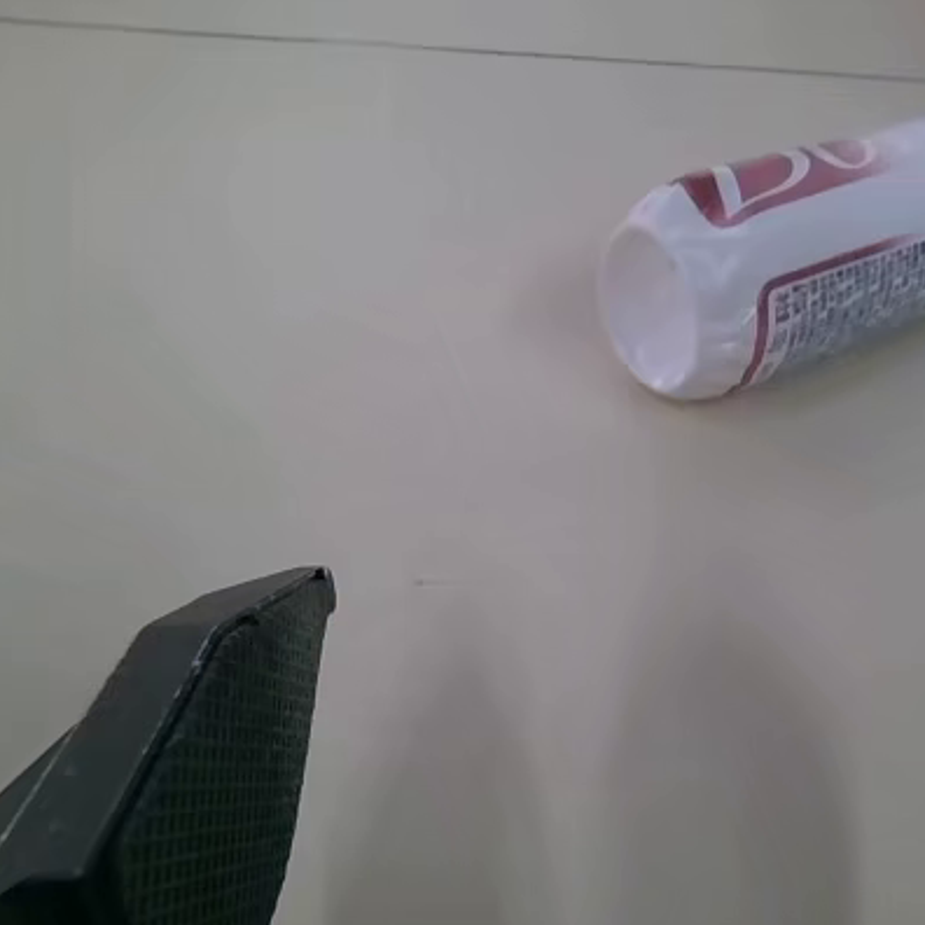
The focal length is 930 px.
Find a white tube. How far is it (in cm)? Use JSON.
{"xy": [750, 269], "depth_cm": 16.5}
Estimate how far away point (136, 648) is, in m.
0.073
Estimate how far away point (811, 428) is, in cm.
17.8
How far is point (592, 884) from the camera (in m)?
0.119
